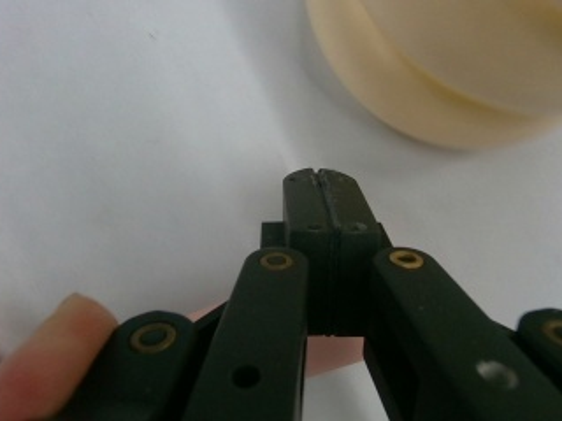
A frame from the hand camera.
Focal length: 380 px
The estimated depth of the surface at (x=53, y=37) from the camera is 4.8 in.
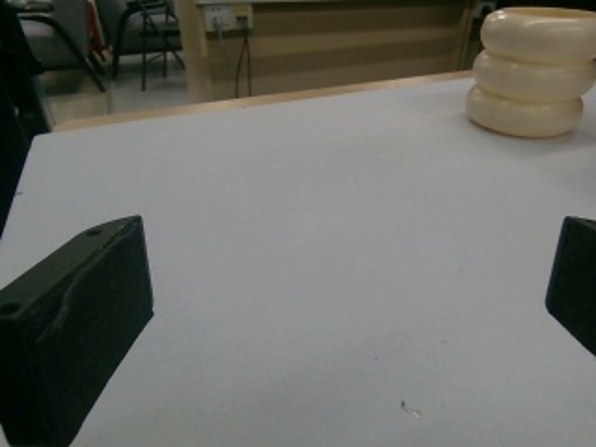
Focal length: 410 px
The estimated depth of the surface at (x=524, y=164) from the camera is 12.7 in.
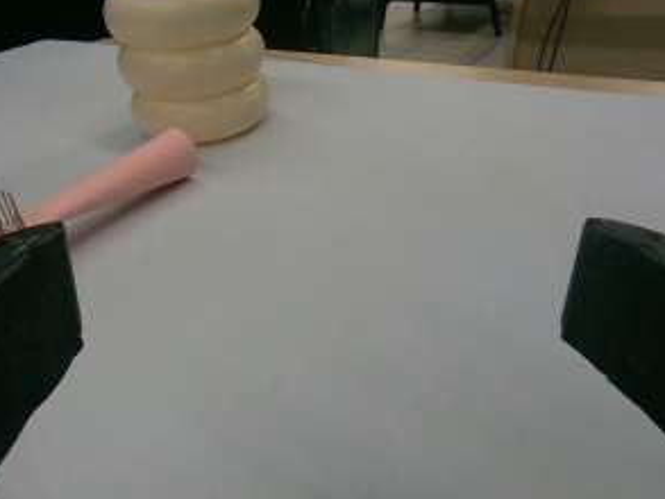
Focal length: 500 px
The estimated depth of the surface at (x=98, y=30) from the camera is 34.9 in.
